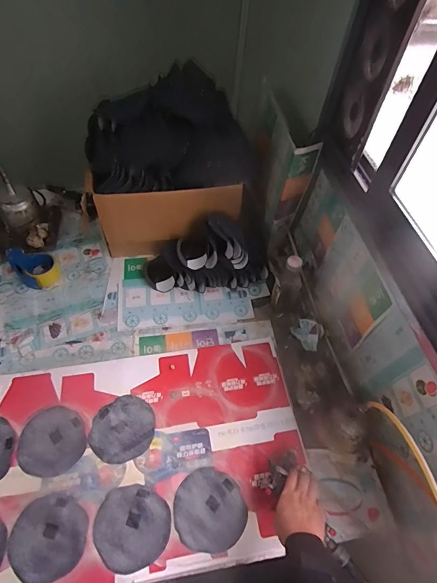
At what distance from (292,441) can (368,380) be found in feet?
0.75

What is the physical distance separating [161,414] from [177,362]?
13.7cm

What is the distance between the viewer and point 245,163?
3.209ft

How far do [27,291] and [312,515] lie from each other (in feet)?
3.05

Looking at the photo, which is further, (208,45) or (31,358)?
(208,45)

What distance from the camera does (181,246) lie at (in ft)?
3.28

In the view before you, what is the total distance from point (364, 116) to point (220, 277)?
20.45 inches

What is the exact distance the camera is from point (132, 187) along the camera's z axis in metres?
0.92

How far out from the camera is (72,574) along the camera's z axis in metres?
0.67

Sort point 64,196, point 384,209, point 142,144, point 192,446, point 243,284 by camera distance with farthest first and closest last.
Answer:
1. point 64,196
2. point 243,284
3. point 142,144
4. point 192,446
5. point 384,209

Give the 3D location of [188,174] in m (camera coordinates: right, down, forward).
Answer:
(-0.080, -0.312, 0.934)

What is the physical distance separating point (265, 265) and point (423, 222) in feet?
1.51

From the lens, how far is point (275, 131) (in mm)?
1001

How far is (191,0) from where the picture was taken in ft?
3.79

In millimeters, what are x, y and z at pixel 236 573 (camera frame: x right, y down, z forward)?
(58, 907, 1127)

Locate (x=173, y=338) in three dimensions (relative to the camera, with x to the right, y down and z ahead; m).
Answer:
(-0.123, 0.129, 0.966)

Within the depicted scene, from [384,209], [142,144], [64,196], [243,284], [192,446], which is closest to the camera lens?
[384,209]

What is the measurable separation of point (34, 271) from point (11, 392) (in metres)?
0.36

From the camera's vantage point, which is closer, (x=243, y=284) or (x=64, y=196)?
(x=243, y=284)

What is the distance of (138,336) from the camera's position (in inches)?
38.22

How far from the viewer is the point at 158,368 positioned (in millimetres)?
913

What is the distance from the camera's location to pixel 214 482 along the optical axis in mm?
759

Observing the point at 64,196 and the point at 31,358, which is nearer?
the point at 31,358
